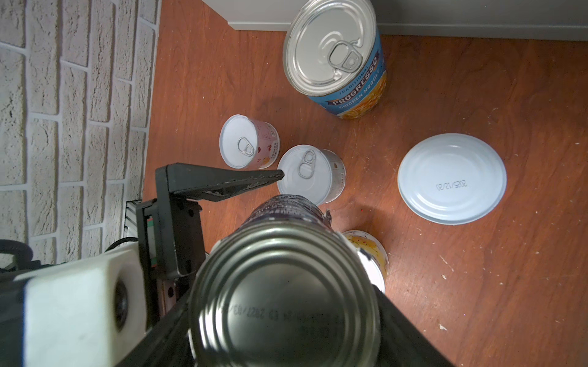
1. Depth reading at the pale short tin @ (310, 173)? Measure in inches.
9.9
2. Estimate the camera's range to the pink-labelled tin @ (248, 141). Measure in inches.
11.7
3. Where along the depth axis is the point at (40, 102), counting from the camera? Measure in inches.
17.1
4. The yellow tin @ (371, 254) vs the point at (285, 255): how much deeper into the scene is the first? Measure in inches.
5.8
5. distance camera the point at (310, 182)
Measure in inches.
9.8
